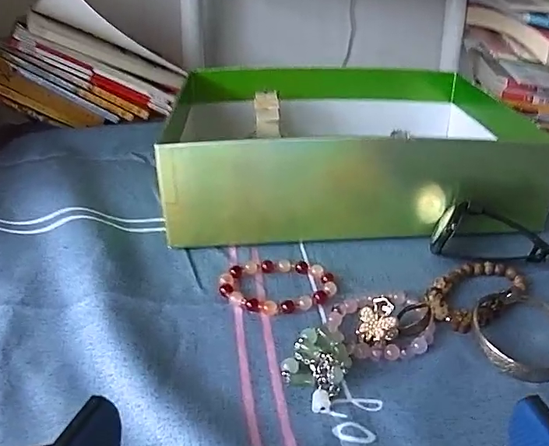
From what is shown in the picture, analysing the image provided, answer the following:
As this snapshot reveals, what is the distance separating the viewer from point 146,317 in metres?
0.25

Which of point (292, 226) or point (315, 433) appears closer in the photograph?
point (315, 433)

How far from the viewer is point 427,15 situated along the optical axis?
2.066ft

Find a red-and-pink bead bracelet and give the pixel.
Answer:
(278, 287)

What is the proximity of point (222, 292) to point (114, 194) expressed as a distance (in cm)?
16.4

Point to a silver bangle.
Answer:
(523, 342)

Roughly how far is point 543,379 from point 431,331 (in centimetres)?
6.5

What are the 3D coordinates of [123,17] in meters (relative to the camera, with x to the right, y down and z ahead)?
(-0.213, -0.288, 0.602)

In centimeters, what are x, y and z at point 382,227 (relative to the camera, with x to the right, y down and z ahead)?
(7.2, 0.3, 31.4)

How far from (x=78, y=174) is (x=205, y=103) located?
141 millimetres

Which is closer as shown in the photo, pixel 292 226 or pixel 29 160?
pixel 292 226

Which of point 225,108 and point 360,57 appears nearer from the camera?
point 225,108

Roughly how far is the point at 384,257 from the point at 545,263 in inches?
4.58

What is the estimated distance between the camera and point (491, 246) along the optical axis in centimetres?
31.0

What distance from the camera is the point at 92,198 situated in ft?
1.21

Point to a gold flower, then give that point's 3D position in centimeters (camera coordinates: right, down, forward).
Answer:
(379, 326), at (5.3, 5.2, 23.2)

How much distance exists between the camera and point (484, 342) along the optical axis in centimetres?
22.3

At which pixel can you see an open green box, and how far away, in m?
(360, 186), 0.295 m

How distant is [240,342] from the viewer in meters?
0.24

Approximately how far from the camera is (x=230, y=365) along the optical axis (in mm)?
226

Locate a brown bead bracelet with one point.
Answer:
(476, 287)

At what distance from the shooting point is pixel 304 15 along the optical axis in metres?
0.63
